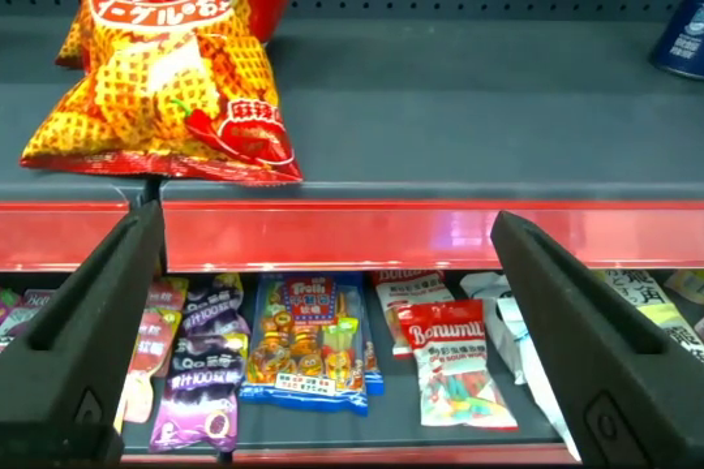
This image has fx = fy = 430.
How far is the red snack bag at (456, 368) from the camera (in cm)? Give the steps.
Real span ≈ 16.7 cm
Edges: (442, 302), (469, 425)
Span in pixels = √((469 − 442)² + (425 − 302)²) = 126 px
Depth = focal length × real span ÷ span in pixels = 430 × 16.7 ÷ 126 = 57.0 cm
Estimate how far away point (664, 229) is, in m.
0.250
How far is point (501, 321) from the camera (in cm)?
58.7
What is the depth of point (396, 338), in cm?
60.0
